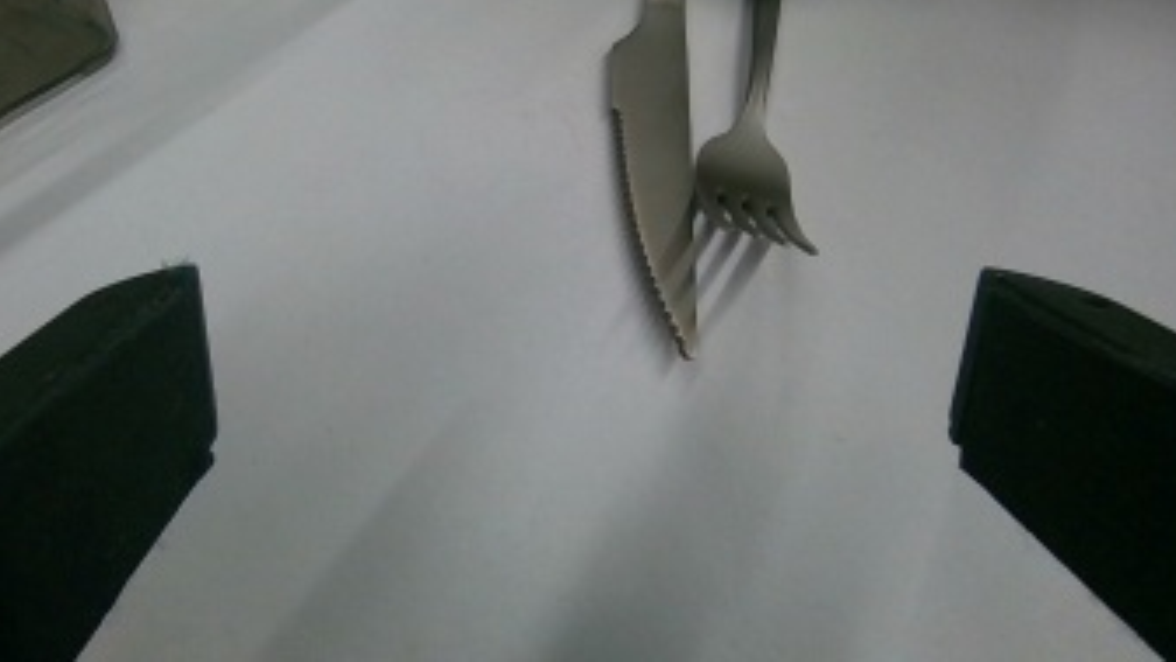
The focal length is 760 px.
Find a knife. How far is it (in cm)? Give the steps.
Position in the image: (645, 61)
Edge pixels: (610, 92), (687, 90)
Size in the image = sqrt((687 - 610)^2 + (92 - 90)^2) = 77 px
Physical size ≈ 2.1 cm
Distance from the camera = focal length * physical size / size in the image = 760 * 2.1 / 77 = 20.7 cm
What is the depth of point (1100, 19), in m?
0.252
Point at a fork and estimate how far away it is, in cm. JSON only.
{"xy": [743, 183], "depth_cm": 18.3}
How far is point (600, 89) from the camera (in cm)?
20.4
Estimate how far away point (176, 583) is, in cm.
12.2
